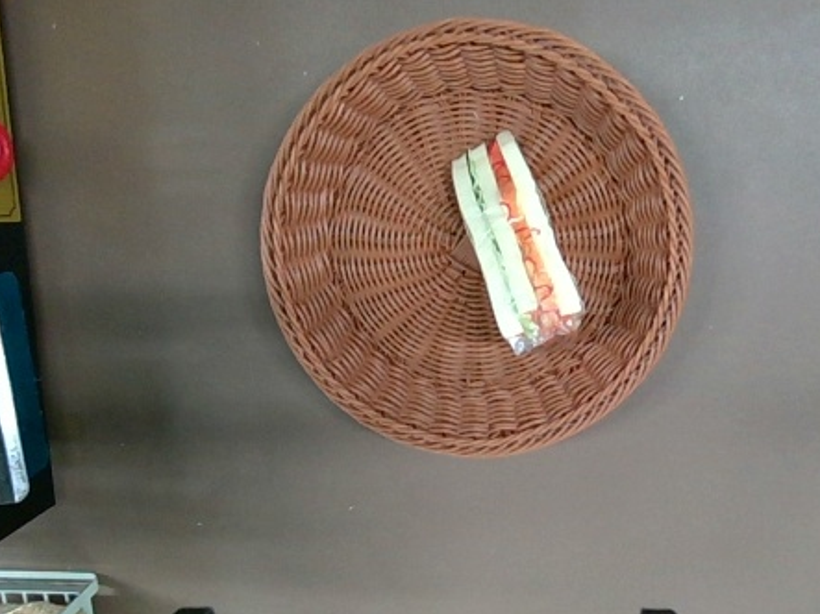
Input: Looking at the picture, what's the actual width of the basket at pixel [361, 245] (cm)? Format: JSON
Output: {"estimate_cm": 29}
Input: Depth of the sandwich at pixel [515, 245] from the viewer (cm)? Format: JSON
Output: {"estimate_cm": 45}
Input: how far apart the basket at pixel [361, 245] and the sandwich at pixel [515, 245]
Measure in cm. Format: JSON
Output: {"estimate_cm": 14}
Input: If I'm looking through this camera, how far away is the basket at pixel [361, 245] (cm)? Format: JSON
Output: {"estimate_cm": 54}
